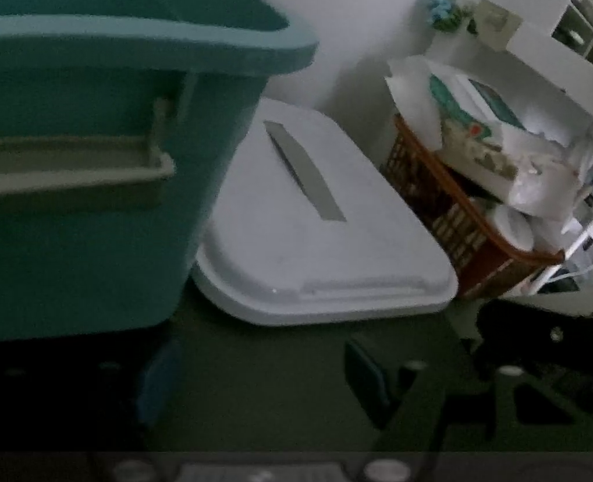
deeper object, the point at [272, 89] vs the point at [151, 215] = point at [272, 89]
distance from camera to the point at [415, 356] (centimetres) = 25.5
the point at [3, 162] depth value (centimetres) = 8.9
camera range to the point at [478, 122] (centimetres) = 34.8
